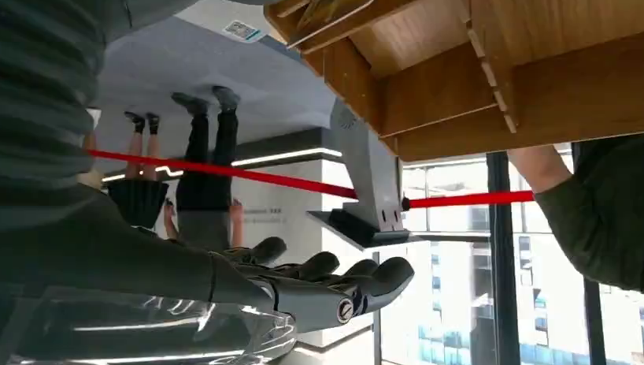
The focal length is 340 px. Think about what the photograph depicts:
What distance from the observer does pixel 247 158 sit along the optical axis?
3.98 metres

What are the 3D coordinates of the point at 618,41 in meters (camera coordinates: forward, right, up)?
(0.209, 0.183, 0.087)

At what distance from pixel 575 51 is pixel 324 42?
16.6 cm

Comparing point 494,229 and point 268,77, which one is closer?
point 268,77

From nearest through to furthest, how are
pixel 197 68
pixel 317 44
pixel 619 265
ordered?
pixel 317 44
pixel 619 265
pixel 197 68

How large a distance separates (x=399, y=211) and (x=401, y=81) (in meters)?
1.24

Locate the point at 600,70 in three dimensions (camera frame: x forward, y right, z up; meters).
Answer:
(0.213, 0.176, 0.071)

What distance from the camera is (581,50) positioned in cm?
22.1

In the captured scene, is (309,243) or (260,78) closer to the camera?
(260,78)

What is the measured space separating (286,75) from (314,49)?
6.821 feet

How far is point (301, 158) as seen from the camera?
3520 mm

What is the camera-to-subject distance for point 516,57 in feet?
0.79

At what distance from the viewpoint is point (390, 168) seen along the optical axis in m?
1.49

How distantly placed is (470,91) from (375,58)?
3.17 inches

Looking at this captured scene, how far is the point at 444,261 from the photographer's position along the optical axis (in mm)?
3581

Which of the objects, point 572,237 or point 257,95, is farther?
point 257,95

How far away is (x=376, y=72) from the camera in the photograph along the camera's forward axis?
0.29 m

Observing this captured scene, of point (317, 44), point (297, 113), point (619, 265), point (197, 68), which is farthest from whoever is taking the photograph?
point (297, 113)

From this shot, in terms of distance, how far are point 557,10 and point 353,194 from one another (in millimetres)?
1191

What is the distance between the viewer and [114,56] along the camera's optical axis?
1904mm

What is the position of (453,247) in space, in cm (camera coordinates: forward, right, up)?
(354.7, 136.8, -67.4)

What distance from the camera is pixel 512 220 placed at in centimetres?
314.6

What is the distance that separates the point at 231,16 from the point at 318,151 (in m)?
3.12
